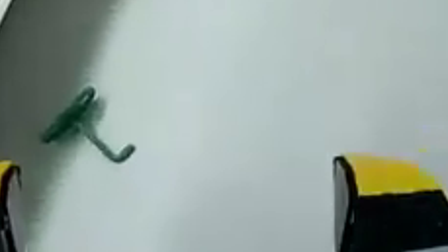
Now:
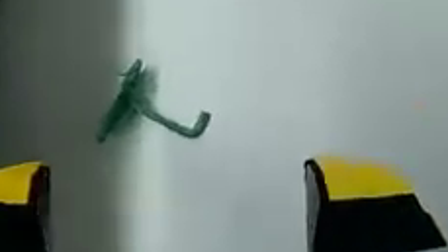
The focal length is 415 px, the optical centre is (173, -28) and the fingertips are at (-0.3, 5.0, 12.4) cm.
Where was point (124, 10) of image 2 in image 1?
[96, 51]
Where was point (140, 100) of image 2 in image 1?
[85, 123]
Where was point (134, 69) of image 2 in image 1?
[86, 94]
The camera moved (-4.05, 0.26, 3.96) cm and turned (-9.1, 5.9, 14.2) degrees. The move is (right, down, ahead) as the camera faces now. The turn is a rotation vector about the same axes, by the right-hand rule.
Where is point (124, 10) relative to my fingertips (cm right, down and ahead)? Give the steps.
In image 1: (96, 51)
Lens distortion: small
With the camera's turn undone = (96, 51) rotated by (9.1, -5.9, -14.2) degrees = (67, 7)
Parallax in x = 67 - 124 = -57 px
Pixels from centre = 67 - 173 = -106 px
Depth = (focal length · move right - pixels from centre · move ahead) / parallax = (415 · (-4.05) - (-106) · 3.96) / (-57) = (-1680.75 - (-419.76)) / (-57) = -1260.99 / (-57) = 22.1 cm
Right of the camera = (x - centre x) · depth / focal length = (124 - 173) · 22.1 / 415 = -2.6 cm
Down from the camera = (y - centre y) · depth / focal length = (10 - (-28)) · 22.1 / 415 = 2.0 cm
From the fingertips = (right, down, depth) - fingertips = (-2.6, 2.0, 22.1) - (-0.3, 5.0, 12.4) = (-2.3, -3.0, 9.7) cm
Is that point where the fingertips would close? no
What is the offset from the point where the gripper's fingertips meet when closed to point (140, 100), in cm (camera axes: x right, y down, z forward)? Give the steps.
In image 1: (85, 123)
Lens distortion: significant, but it mostly cancels in the depth
With the camera's turn undone = (85, 123) rotated by (9.1, -5.9, -14.2) degrees = (76, 76)
Parallax in x = 76 - 140 = -64 px
Pixels from centre = 76 - 173 = -97 px
Depth = (focal length · move right - pixels from centre · move ahead) / parallax = (415 · (-4.05) - (-97) · 3.96) / (-64) = (-1680.75 - (-384.12)) / (-64) = -1296.63 / (-64) = 20.3 cm
Right of the camera ≈ -1.7 cm
Down from the camera ≈ 6.5 cm
From the fingertips = (right, down, depth) - fingertips = (-1.7, 6.5, 20.3) - (-0.3, 5.0, 12.4) = (-1.4, 1.5, 7.9) cm
Is that point where the fingertips would close? no
